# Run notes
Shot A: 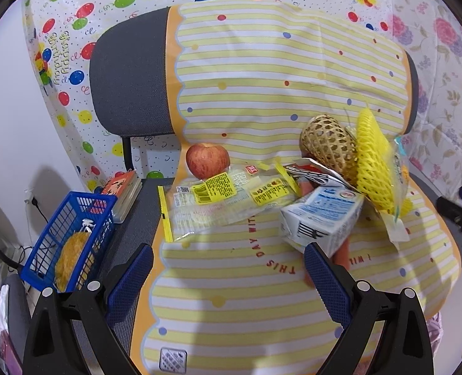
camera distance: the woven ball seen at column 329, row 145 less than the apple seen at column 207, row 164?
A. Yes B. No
A
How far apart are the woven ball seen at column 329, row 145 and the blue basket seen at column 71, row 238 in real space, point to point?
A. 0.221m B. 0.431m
B
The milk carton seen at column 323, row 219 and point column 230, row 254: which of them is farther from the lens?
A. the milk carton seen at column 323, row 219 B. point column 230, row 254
B
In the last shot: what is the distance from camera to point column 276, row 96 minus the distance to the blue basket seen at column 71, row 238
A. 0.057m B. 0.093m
B
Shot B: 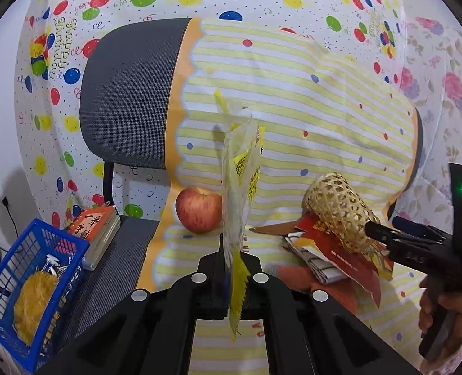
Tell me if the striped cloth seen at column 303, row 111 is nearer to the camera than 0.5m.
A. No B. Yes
B
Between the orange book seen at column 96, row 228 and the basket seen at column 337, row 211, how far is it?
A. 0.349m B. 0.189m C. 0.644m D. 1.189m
A
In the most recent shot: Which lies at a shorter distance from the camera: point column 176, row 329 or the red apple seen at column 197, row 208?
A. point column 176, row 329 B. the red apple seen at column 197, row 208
A
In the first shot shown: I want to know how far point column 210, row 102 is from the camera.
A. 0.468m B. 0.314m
B
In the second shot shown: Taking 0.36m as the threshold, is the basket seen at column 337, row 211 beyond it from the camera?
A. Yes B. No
B
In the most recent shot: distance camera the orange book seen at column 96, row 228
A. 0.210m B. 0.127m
A
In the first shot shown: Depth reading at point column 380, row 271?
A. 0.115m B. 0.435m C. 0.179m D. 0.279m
C
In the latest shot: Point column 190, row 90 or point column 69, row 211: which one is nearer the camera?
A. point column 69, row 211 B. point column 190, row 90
B
